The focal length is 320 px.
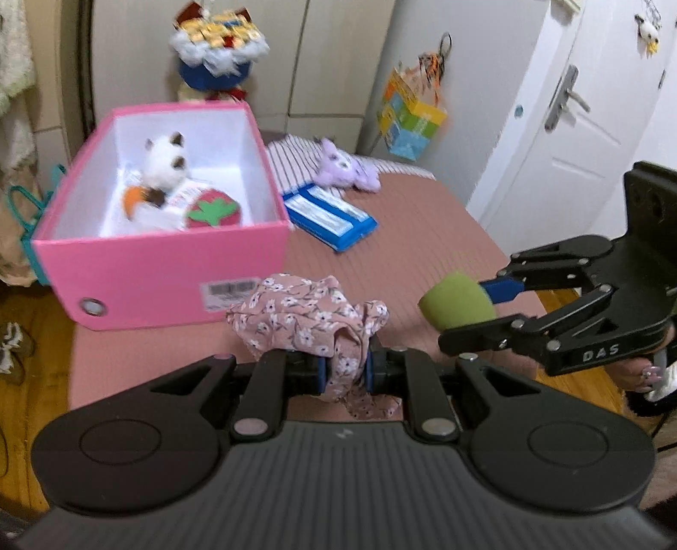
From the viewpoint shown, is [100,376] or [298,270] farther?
[298,270]

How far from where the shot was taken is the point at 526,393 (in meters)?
0.070

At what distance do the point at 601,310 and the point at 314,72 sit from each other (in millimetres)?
1157

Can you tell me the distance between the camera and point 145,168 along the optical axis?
0.340 m

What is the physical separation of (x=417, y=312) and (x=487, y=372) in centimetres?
26.0

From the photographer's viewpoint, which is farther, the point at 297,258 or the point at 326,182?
the point at 326,182

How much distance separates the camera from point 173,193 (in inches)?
13.94

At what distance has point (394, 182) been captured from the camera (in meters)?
0.550

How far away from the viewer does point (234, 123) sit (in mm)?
405

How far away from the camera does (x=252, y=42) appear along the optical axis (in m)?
0.625

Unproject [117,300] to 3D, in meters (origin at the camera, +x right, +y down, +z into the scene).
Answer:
(-0.179, 0.023, 0.215)

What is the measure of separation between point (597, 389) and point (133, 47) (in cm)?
229.9

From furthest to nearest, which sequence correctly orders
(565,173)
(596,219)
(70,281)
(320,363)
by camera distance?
(596,219) > (565,173) > (70,281) > (320,363)

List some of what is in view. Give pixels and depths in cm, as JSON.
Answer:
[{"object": "white plush cat", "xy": [166, 167], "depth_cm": 34.3}, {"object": "pink flowered cloth", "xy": [307, 319], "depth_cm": 11.5}, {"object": "striped cloth", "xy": [292, 160], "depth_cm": 49.5}, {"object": "blue packet", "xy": [328, 216], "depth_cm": 39.3}, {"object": "purple plush toy", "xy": [345, 171], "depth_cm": 46.0}, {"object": "red strawberry toy", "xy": [214, 210], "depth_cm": 33.1}]

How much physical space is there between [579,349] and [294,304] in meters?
0.137

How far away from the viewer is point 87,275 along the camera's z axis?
0.609ft

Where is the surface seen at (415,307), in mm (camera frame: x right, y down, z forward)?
(85, 37, 347)

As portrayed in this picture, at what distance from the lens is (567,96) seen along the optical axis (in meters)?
0.619
